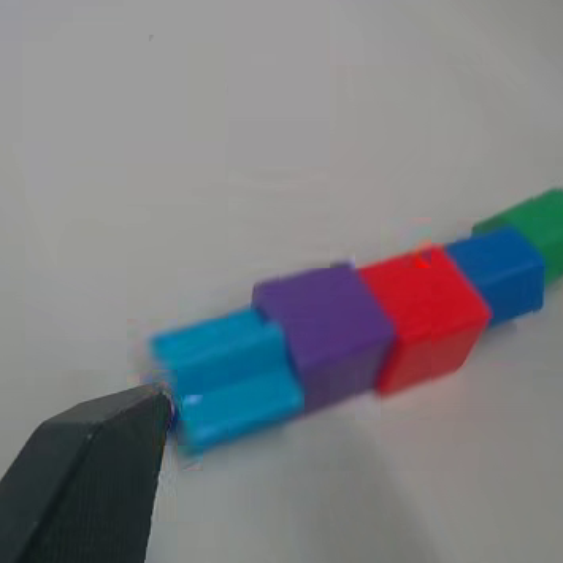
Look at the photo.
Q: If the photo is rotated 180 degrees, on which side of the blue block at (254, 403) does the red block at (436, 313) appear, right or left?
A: left
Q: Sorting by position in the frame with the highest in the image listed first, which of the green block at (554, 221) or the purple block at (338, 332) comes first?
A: the green block
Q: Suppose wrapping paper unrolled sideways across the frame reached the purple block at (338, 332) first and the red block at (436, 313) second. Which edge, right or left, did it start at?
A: left
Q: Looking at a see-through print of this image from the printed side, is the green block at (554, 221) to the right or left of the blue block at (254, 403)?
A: right
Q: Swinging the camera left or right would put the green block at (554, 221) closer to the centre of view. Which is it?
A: right
